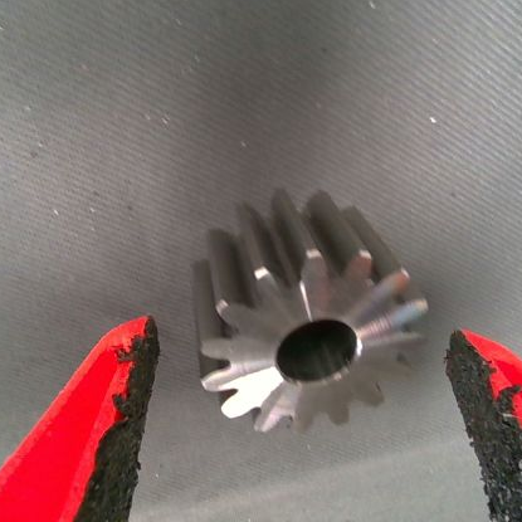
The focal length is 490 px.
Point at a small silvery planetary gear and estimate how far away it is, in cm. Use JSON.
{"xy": [307, 305], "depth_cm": 8.1}
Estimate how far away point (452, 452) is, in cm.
15.1
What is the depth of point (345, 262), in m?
0.080
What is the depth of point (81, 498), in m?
0.059
